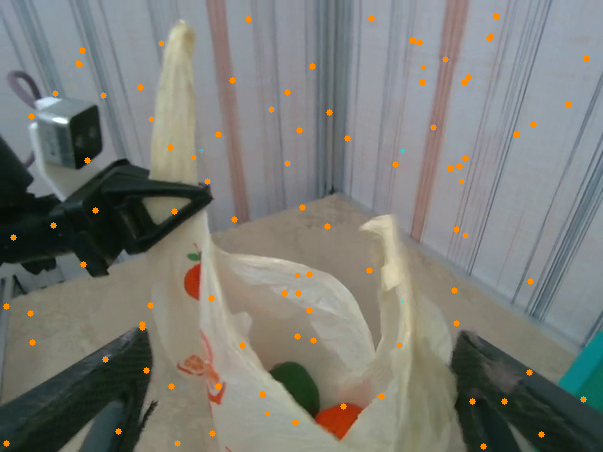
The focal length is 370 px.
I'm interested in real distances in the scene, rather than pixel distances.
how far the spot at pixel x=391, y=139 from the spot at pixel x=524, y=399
approximately 75.8 cm
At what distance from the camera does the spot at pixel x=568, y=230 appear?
approximately 52.4 cm
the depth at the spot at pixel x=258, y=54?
approximately 76.3 cm
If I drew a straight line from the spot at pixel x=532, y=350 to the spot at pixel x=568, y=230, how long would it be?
approximately 18.0 cm
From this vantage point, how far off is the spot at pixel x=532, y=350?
approximately 52.9 cm
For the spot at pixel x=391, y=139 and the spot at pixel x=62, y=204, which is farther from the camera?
the spot at pixel x=391, y=139
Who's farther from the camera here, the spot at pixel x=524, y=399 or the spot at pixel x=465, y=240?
the spot at pixel x=465, y=240
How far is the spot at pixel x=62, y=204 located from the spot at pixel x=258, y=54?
approximately 59.7 cm
